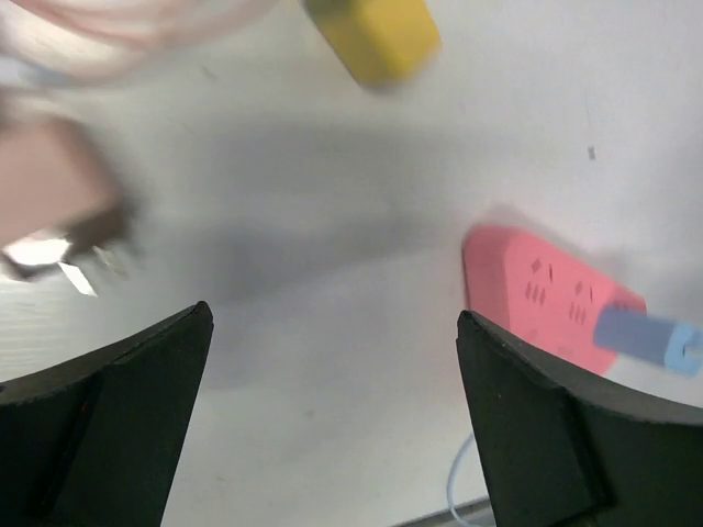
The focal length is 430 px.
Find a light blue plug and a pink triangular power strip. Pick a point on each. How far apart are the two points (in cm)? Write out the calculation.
Light blue plug: at (648, 337), depth ≈ 24.0 cm
Pink triangular power strip: at (538, 286), depth ≈ 23.6 cm
Offset across the image ≈ 7.1 cm
Depth offset = 24.0 - 23.6 = 0.4 cm
Straight-line distance = √(offset across the image² + depth offset²) = √(7.1² + 0.4²) = 7.1 cm
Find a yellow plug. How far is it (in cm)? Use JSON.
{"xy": [374, 37], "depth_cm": 15.4}
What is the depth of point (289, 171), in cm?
19.6
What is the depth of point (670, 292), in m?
0.350
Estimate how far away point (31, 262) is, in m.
0.155
